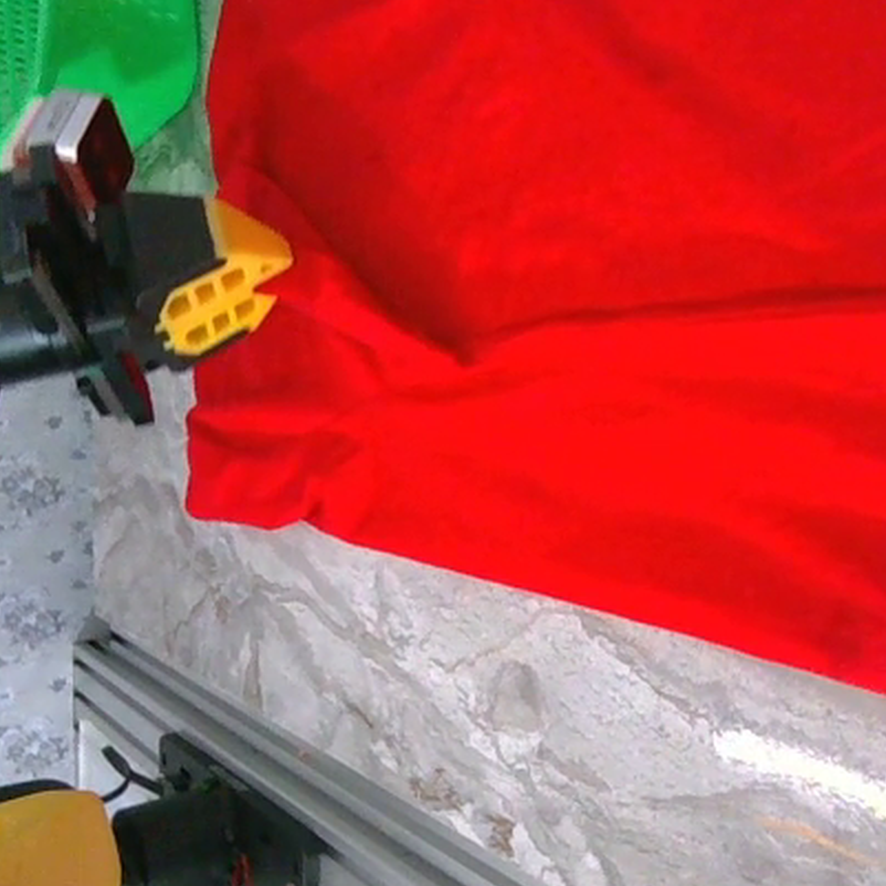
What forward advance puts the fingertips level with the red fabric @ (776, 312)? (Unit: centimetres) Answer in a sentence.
Counting only the direction the gripper points, the red fabric @ (776, 312) is ahead of the jaw tips by 18.3 cm.
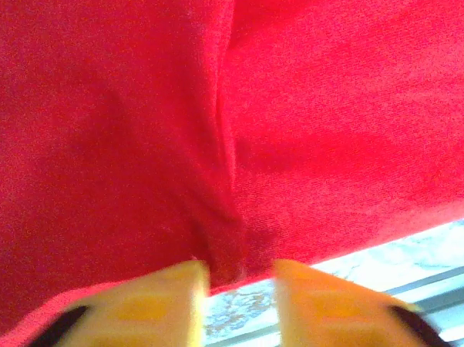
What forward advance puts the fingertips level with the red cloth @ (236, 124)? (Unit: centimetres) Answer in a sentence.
Counting only the direction the gripper points, the red cloth @ (236, 124) is ahead of the jaw tips by 1.2 cm.
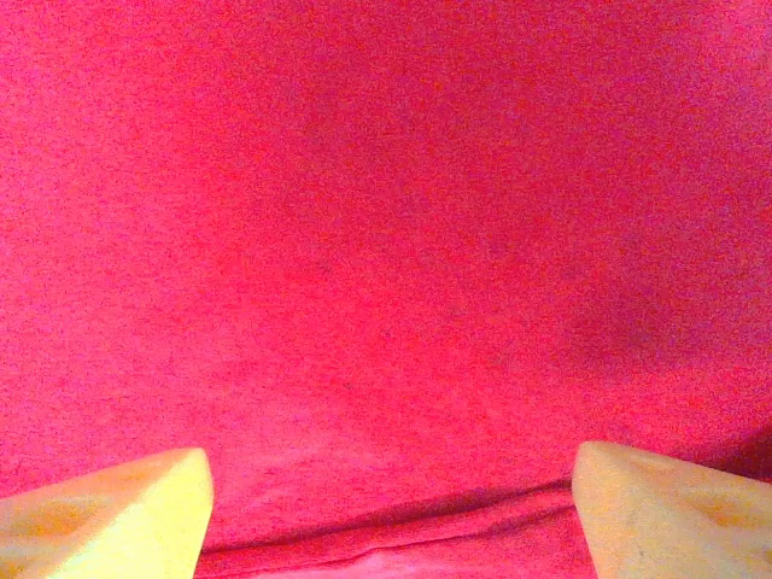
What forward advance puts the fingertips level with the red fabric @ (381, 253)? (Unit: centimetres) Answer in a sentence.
Counting only the direction the gripper points, the red fabric @ (381, 253) is ahead of the jaw tips by 3.4 cm.
